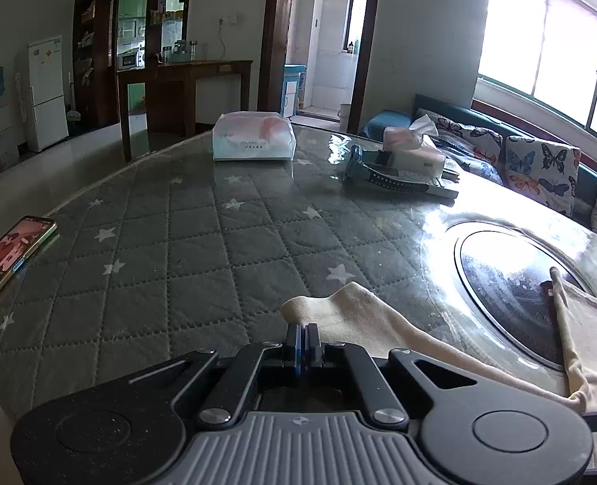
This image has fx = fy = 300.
Of point (539, 161) and point (216, 36), which sits deeper in the scene?
point (216, 36)

What depth would a depth sensor at the camera report for point (206, 95)? A rough figure will do.
2.2 meters

Could you estimate how far point (131, 78) is from the camera? A rough figure will do.
1.7 meters

Find the depth of point (406, 18). A rough figure will do.
1.5 meters

Point (235, 40) and point (341, 359): which one is nearer to the camera?
point (341, 359)

